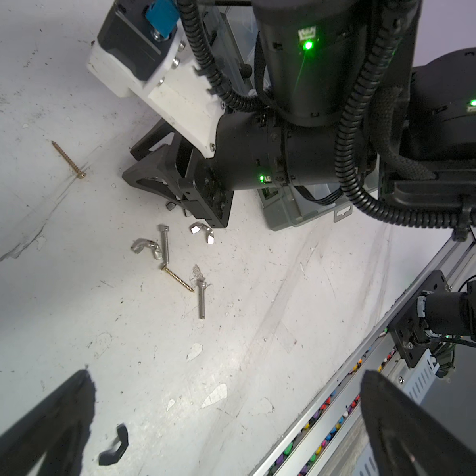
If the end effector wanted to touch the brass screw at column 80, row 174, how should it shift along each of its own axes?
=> 0.135 m left, then 0.023 m up, then 0.183 m forward
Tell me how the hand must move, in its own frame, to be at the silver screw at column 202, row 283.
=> 0.027 m left, then 0.080 m down, then 0.167 m forward
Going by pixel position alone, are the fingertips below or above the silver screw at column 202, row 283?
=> below
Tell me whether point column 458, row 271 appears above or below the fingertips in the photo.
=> above
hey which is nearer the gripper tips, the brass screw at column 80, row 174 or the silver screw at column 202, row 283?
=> the silver screw
